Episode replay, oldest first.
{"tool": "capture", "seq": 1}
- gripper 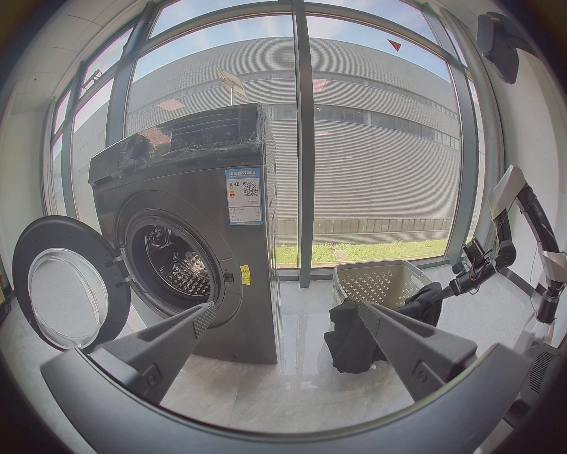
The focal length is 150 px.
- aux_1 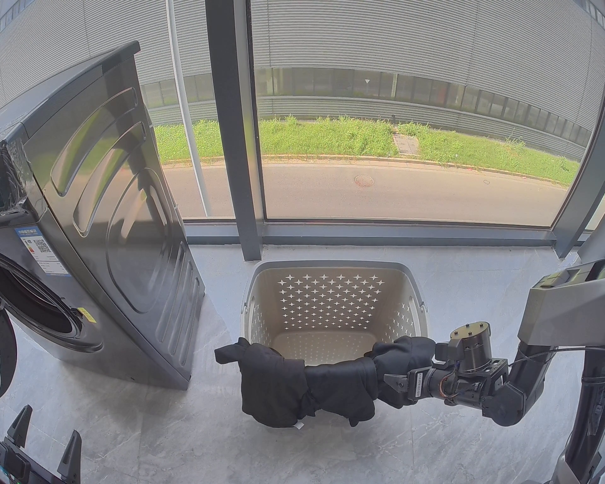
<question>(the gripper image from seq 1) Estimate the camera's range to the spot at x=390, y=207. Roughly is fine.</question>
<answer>approx. 0.92 metres</answer>
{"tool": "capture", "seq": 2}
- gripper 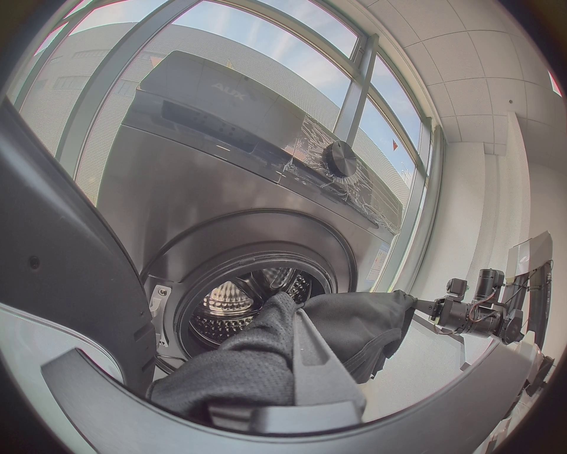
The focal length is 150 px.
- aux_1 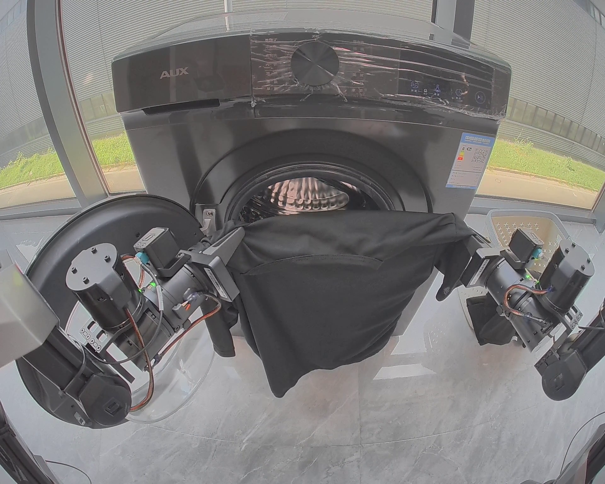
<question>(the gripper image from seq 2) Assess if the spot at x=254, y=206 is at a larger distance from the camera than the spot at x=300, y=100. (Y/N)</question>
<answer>N</answer>
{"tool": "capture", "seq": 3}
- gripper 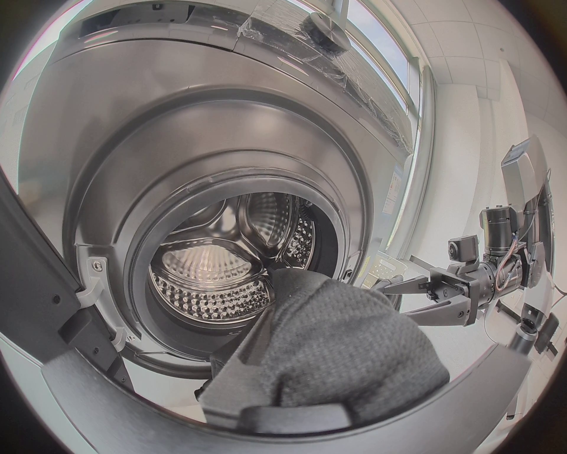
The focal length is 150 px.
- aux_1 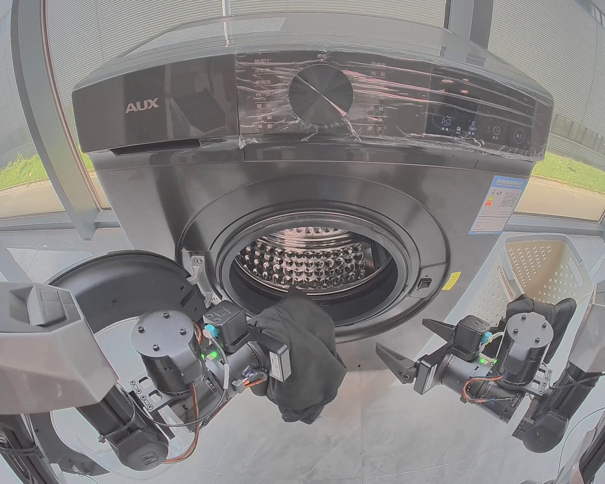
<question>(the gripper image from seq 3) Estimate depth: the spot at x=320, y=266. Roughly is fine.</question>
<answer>approx. 0.29 metres</answer>
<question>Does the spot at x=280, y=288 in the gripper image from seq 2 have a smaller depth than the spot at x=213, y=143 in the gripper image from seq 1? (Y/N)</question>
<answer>N</answer>
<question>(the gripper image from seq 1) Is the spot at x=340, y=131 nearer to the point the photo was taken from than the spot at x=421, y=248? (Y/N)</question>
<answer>Y</answer>
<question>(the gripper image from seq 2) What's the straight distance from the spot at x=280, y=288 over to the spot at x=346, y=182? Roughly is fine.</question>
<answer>approx. 0.52 metres</answer>
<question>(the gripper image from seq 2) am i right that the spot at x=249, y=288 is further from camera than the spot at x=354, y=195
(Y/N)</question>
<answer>Y</answer>
